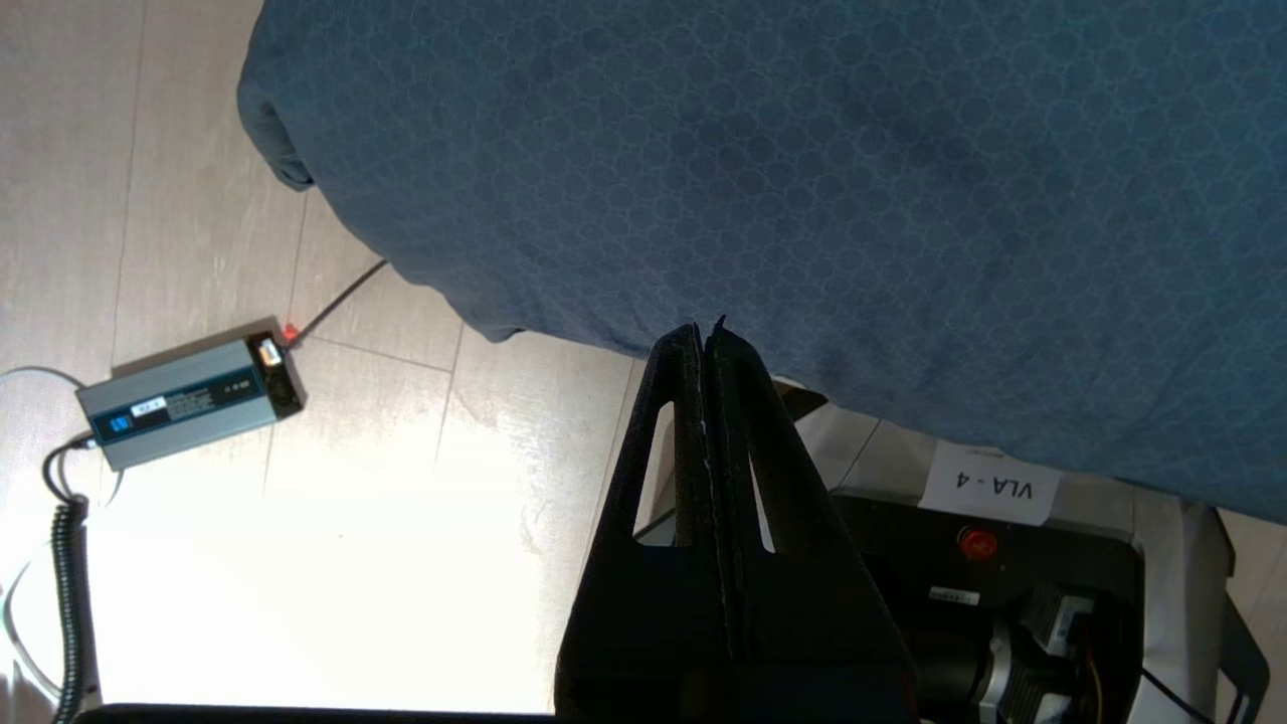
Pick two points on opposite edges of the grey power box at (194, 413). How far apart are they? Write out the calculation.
Physical span ≈ 9.9 cm
Edges: (177, 359), (204, 443)
Apparent span = √((204 - 177)² + (443 - 359)²) = 88 px
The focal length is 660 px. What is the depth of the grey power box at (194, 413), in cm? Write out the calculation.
Distance = focal length · physical span / apparent span = 660 · 9.9 / 88 = 74.2 cm
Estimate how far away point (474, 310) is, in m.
0.275
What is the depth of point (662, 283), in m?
0.209
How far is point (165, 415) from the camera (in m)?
0.732
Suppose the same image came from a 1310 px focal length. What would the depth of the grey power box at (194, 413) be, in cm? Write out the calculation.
Distance = focal length · physical span / apparent span = 1310 · 9.9 / 88 = 147.4 cm
